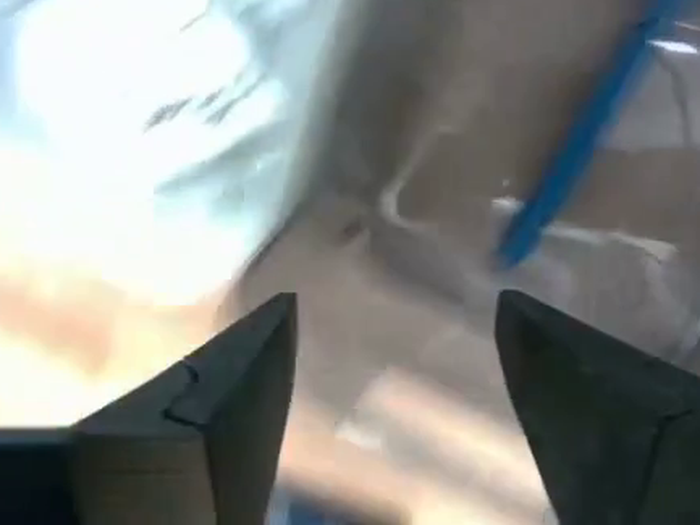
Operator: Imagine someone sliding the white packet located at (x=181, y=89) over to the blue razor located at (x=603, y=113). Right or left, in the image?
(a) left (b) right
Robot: (b)
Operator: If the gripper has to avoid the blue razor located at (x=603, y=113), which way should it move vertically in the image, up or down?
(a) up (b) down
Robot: (b)
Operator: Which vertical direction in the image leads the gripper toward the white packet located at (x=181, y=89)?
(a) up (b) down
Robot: (a)
